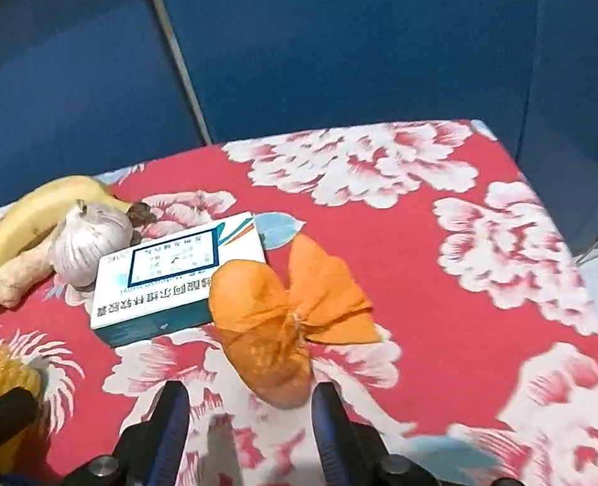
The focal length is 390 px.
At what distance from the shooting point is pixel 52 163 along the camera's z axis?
40.5 centimetres

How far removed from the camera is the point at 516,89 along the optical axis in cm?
46.9

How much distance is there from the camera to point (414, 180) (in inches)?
9.32

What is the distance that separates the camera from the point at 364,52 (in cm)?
40.8

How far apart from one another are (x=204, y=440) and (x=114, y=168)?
393 mm

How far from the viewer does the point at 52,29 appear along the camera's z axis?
0.992 feet

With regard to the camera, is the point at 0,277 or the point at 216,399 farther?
the point at 0,277

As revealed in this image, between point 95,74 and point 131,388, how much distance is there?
35.1 cm

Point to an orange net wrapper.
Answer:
(269, 330)

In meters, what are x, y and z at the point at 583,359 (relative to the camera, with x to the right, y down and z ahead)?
(0.132, 0.046, 0.136)

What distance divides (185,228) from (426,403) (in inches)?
6.77

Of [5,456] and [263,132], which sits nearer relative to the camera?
[5,456]

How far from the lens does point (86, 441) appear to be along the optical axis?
0.14 m

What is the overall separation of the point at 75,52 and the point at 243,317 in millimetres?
370

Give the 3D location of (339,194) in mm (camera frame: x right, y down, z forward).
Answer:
(25, -30, 236)

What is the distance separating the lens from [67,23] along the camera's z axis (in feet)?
1.00

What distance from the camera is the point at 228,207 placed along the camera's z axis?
9.50 inches

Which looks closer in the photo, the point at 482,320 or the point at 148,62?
the point at 482,320
